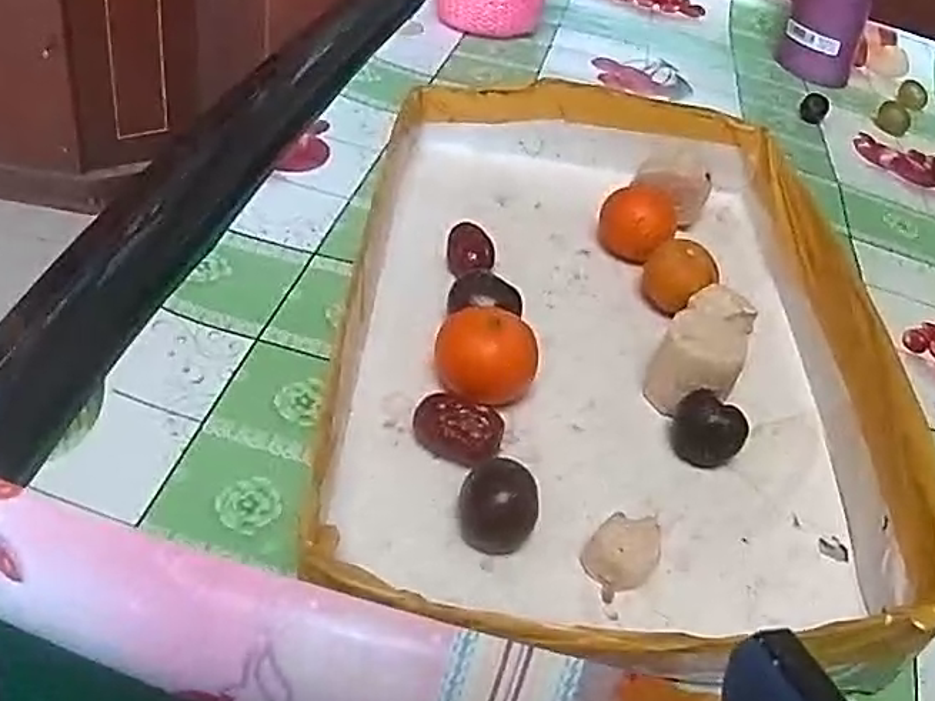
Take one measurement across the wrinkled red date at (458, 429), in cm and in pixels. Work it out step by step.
Physical span ~ 2.9 cm
Edge pixels: (415, 413), (499, 444)
Span in pixels = sqrt((499 - 415)**2 + (444 - 413)**2) = 90 px
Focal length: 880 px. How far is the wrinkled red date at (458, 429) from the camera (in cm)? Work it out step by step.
Distance = focal length * physical span / span in pixels = 880 * 2.9 / 90 = 28.4 cm
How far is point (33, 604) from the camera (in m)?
0.167
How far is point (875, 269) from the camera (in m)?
0.394
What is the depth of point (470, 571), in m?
0.252
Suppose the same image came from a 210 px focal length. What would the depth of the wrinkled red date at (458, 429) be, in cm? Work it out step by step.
Distance = focal length * physical span / span in pixels = 210 * 2.9 / 90 = 6.8 cm
